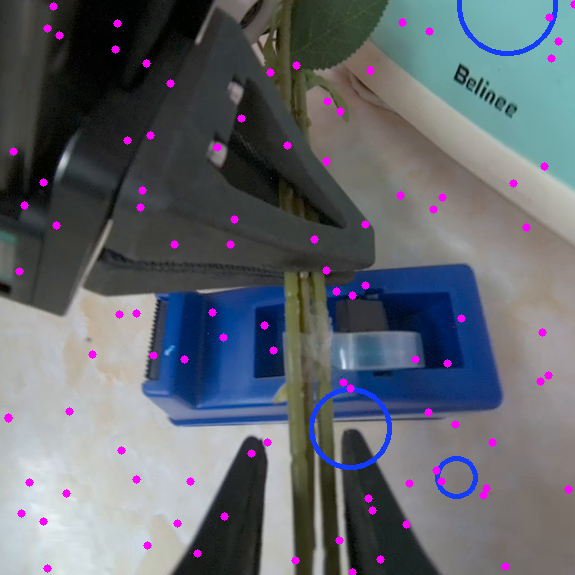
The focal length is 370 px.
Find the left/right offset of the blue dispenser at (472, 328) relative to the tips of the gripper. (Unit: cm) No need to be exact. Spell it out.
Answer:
right by seven centimetres
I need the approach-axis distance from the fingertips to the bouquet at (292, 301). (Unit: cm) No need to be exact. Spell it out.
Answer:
three centimetres
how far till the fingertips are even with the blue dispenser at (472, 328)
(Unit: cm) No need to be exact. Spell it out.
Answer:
seven centimetres
